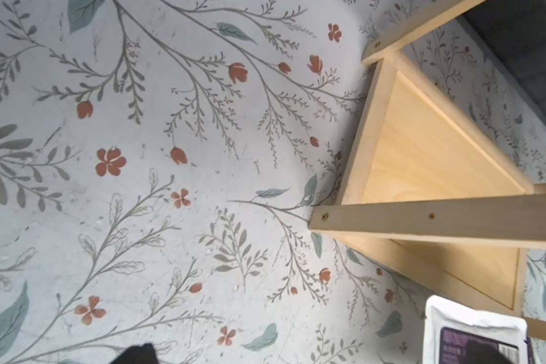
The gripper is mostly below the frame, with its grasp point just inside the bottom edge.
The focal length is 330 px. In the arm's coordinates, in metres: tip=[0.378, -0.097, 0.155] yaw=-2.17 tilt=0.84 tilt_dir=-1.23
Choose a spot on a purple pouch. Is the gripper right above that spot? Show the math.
Purple pouch: pixel (451, 339)
Spot straight below the gripper: (188, 294)
Offset right in the picture ~ 0.162 m
Offset up in the picture ~ -0.033 m
Picture right, in the arm's axes = (cos(yaw), sin(yaw)) = (cos(-2.17), sin(-2.17)) = (-0.564, -0.826)
Picture up, in the arm's axes = (-sin(yaw), cos(yaw)) = (0.826, -0.564)
Move = offset right * picture right + offset up * picture up = 0.162 * (-0.564, -0.826) + (-0.033) * (0.826, -0.564) = (-0.119, -0.115) m
Target = tip + move = (0.378, -0.097) + (-0.119, -0.115) = (0.259, -0.212) m
Length of the move = sqrt((-0.119)**2 + (-0.115)**2) = 0.165 m
Lined up (within 0.02 m)? 0.165 >= 0.02, so no
